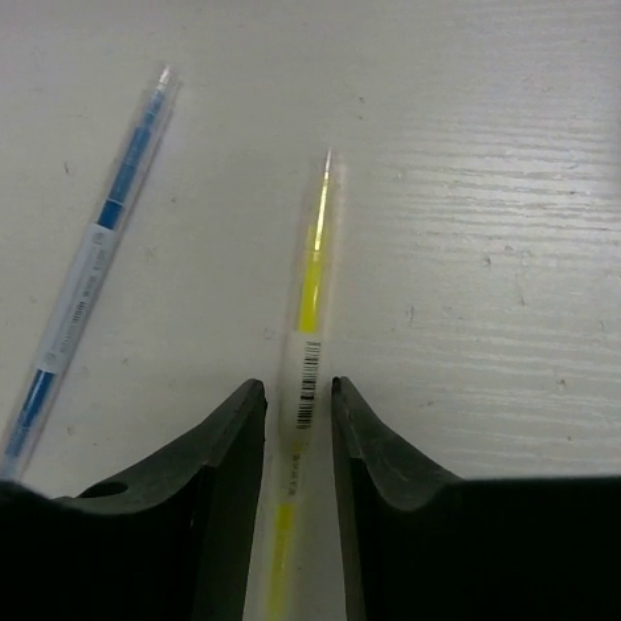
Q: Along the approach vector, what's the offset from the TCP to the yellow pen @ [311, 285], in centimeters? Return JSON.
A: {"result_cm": 2.4}
